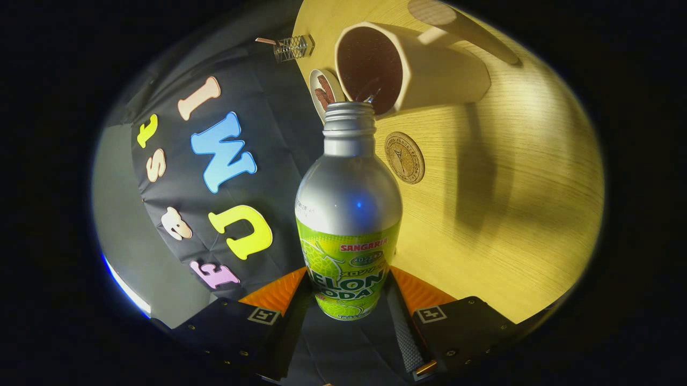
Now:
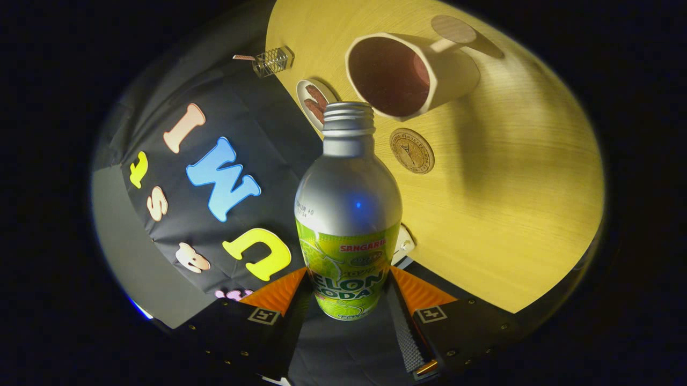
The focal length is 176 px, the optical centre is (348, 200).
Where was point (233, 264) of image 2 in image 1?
[214, 237]
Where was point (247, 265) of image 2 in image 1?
[227, 240]
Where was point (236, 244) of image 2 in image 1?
[222, 218]
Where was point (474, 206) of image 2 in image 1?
[454, 228]
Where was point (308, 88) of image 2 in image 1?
[319, 78]
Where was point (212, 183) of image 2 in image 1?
[212, 154]
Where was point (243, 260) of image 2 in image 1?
[225, 235]
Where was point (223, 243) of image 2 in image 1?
[209, 214]
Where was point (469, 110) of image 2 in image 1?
[472, 124]
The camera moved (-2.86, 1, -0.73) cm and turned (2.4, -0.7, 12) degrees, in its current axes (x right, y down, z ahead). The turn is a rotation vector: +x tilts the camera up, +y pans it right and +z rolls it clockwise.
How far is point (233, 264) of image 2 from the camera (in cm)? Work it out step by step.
In image 1: (214, 237)
Lens distortion: too large to triangulate
Depth by eye ≈ 67.0 cm
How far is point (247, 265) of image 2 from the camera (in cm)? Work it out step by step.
In image 1: (227, 240)
Lens distortion: too large to triangulate
Depth by eye ≈ 68.5 cm
